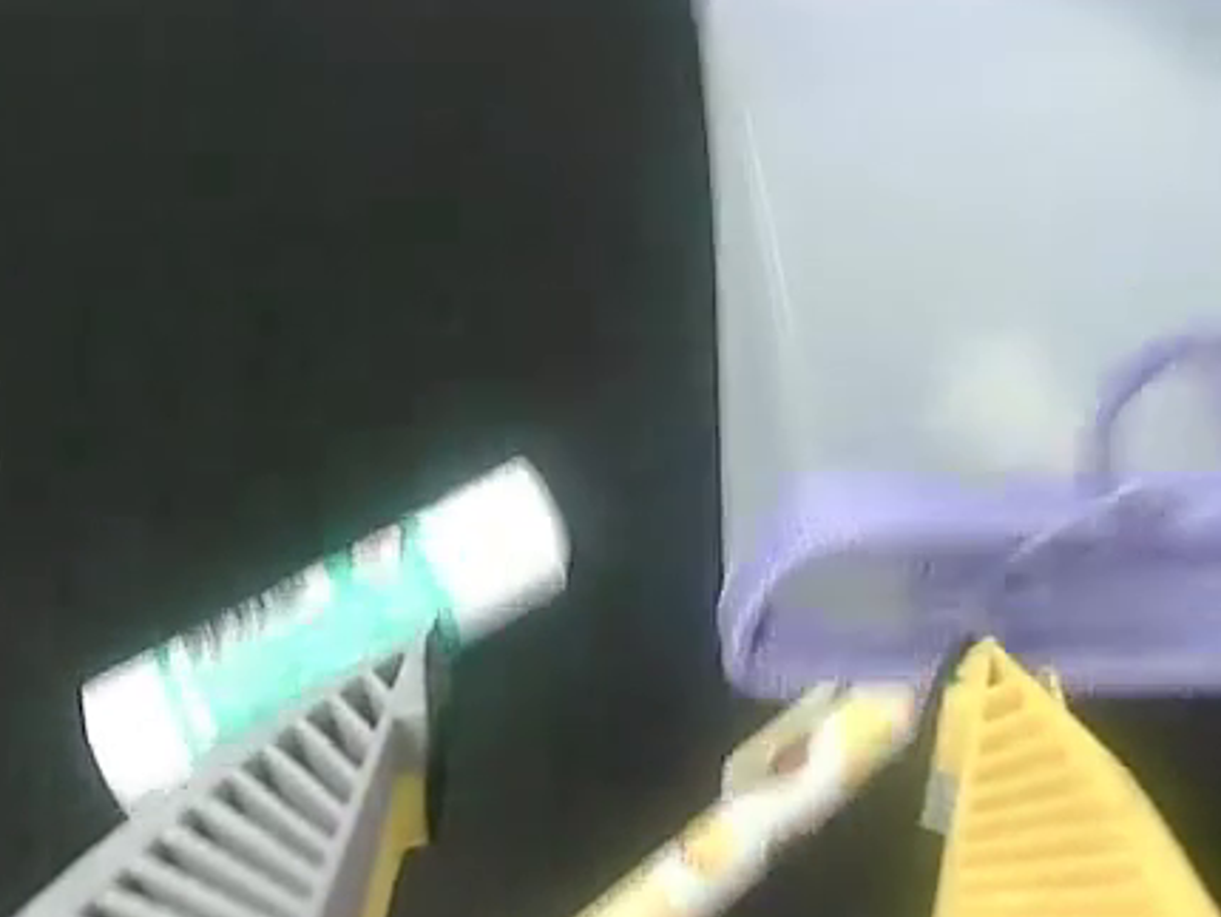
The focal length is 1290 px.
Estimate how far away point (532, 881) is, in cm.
21.4
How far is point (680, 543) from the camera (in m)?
0.248
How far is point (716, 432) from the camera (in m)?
0.262
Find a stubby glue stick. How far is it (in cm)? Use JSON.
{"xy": [327, 626], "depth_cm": 23.4}
